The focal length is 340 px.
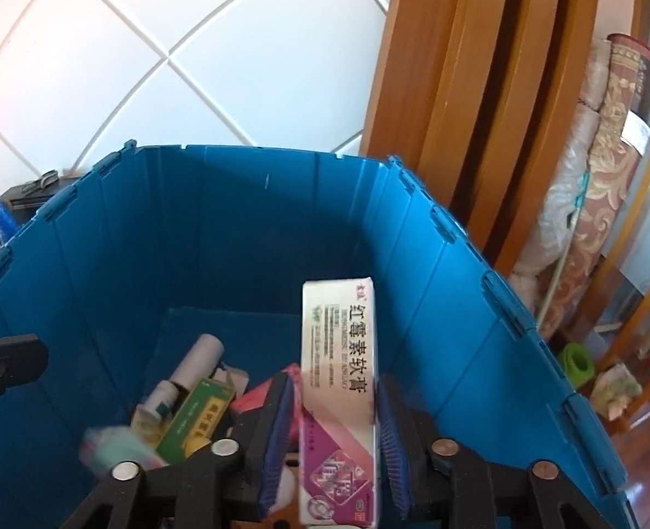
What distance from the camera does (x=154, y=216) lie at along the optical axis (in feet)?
1.564

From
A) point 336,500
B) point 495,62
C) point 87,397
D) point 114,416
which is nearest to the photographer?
point 336,500

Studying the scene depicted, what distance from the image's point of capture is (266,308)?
58.9 cm

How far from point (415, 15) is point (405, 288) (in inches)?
20.37

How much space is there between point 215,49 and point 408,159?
0.464 meters

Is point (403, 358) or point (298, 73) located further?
point (298, 73)

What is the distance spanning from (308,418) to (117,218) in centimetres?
37.4

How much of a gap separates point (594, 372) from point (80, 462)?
1.349 m

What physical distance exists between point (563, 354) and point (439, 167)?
0.770m

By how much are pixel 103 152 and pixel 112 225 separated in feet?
1.388

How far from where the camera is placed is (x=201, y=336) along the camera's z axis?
1.560 ft

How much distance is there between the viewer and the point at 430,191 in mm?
681

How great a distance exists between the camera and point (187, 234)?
19.80 inches

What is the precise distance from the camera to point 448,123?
593 mm

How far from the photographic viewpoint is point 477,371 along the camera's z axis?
221 millimetres

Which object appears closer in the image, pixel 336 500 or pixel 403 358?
pixel 336 500

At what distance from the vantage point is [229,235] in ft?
1.682

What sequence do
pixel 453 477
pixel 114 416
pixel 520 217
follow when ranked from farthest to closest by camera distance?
pixel 520 217
pixel 114 416
pixel 453 477

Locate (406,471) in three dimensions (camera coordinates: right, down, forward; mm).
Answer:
(20, 49, 69)

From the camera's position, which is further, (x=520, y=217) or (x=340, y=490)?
(x=520, y=217)

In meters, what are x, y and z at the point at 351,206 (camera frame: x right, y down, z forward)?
(0.039, -0.090, 0.514)

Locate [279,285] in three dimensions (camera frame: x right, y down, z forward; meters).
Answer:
(-0.076, 0.034, 0.567)

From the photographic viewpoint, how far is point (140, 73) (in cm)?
55.3
